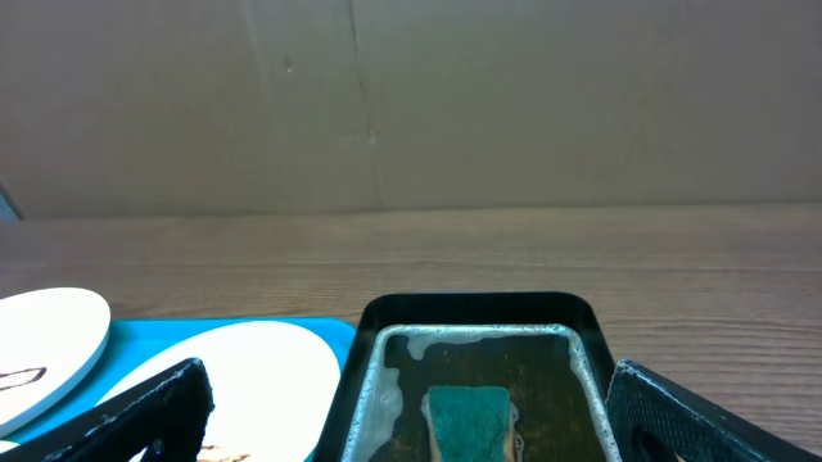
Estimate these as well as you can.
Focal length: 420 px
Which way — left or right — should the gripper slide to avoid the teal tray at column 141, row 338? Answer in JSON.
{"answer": "right"}

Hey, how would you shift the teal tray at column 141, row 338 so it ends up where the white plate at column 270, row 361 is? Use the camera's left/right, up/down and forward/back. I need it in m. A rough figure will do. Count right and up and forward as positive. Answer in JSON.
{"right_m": 0.14, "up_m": -0.01, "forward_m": -0.05}

